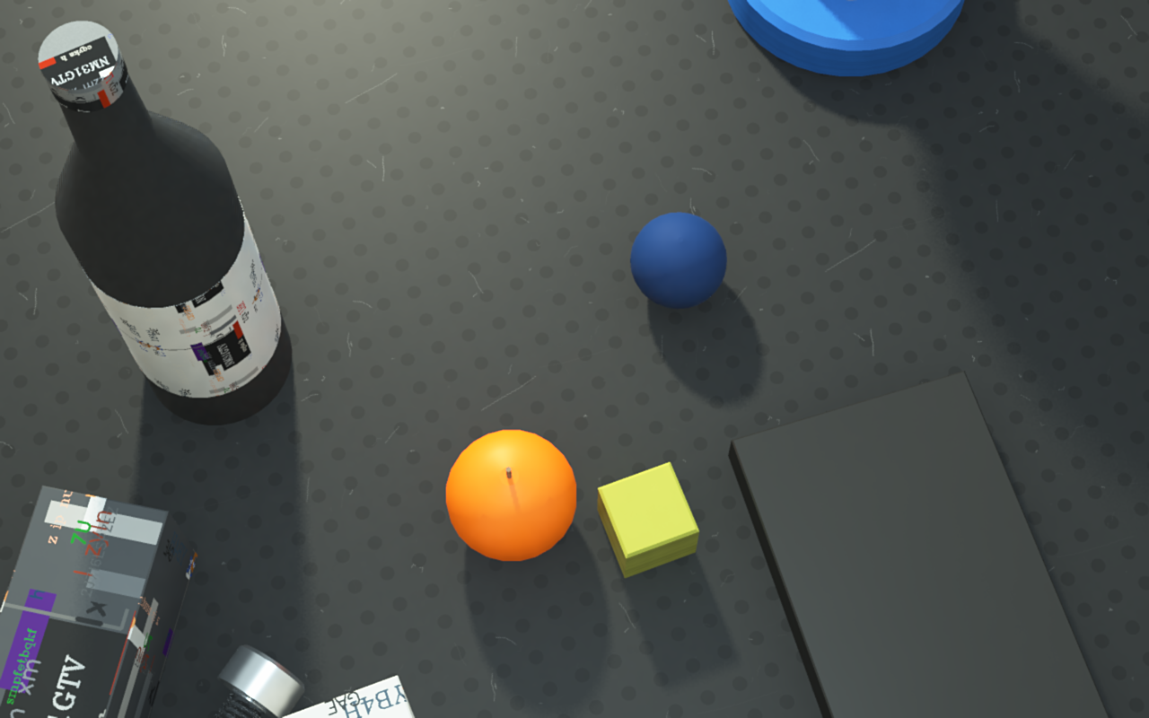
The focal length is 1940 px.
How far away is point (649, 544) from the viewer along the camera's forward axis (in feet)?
3.052

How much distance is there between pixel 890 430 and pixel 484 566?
21.4cm

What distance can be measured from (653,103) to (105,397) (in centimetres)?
33.3

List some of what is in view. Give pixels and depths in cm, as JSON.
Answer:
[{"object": "ball", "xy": [679, 260], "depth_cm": 97.6}]

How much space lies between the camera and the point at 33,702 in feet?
2.846

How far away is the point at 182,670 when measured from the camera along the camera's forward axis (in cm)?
94.7

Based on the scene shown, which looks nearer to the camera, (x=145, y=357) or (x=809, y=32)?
(x=145, y=357)

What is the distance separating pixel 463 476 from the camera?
0.929 meters

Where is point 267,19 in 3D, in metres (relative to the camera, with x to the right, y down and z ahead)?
(-0.172, -0.190, 1.087)

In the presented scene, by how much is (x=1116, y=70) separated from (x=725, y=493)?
0.331 m

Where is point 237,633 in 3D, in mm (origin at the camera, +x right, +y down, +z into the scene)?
(-166, 135, 954)

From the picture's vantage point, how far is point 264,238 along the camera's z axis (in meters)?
1.035

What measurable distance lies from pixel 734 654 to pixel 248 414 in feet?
0.903

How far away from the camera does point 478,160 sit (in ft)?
3.452

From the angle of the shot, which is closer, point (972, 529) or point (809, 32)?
point (972, 529)

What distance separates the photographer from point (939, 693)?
915 millimetres

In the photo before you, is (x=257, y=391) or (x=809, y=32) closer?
(x=257, y=391)

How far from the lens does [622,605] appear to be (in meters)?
0.958
